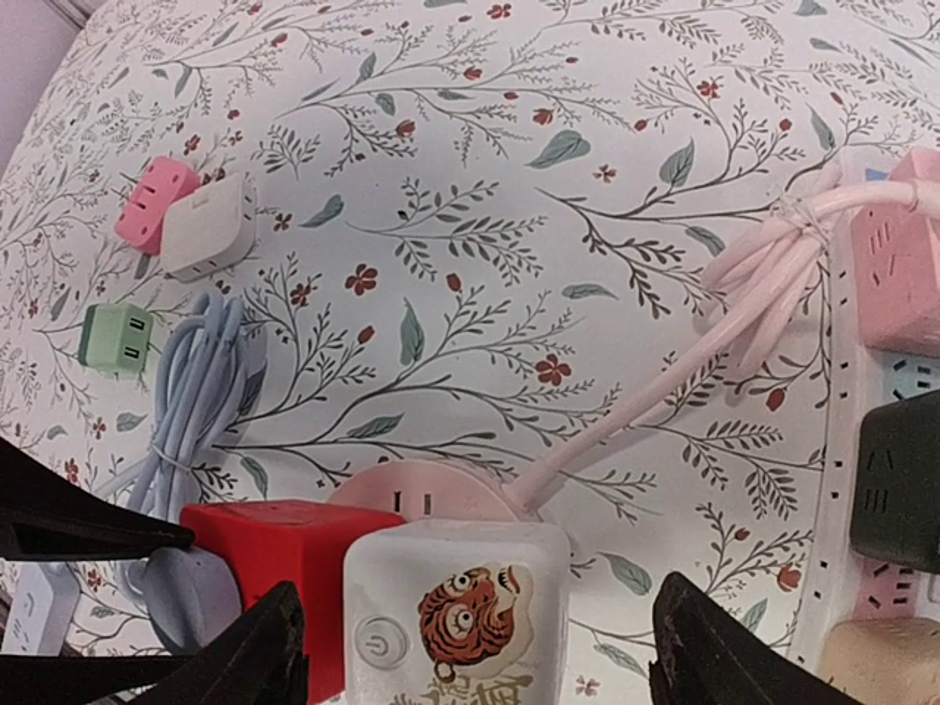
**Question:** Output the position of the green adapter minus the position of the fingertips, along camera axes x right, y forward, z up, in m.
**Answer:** (-0.215, 0.155, 0.064)

